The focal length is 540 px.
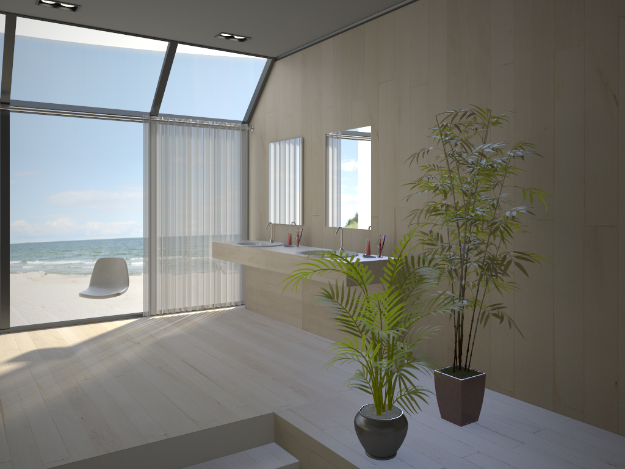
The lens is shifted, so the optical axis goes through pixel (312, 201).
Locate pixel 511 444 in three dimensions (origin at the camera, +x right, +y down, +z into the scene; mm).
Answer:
(995, 1216, 2706)

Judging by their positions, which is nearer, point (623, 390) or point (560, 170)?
point (623, 390)

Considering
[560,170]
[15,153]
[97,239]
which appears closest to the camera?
[560,170]

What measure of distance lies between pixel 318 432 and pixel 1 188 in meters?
3.82

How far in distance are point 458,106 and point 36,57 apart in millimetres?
13814

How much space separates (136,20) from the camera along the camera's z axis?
15.1ft

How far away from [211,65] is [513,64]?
1372 cm

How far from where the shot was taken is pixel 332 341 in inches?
185

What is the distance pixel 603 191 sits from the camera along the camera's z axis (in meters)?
2.89

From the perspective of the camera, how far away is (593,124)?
2938 mm

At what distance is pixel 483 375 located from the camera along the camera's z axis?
9.77 feet

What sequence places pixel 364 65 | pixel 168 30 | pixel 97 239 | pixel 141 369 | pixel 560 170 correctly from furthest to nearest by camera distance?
pixel 97 239, pixel 168 30, pixel 364 65, pixel 141 369, pixel 560 170

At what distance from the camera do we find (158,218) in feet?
18.6

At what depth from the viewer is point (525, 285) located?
3288mm

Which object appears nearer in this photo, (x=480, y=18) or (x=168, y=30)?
(x=480, y=18)

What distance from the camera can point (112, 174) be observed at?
15.1 meters

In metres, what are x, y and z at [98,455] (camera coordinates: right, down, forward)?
(-1.03, 1.21, 2.59)

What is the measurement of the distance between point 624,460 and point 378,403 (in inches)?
46.6

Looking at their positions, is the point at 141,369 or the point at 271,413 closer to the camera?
the point at 271,413

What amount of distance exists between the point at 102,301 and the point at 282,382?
12810 mm

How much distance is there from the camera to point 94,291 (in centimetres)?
497

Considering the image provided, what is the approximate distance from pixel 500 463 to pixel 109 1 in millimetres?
4035

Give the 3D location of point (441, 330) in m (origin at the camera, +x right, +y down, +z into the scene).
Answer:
(0.92, 0.92, 3.85)
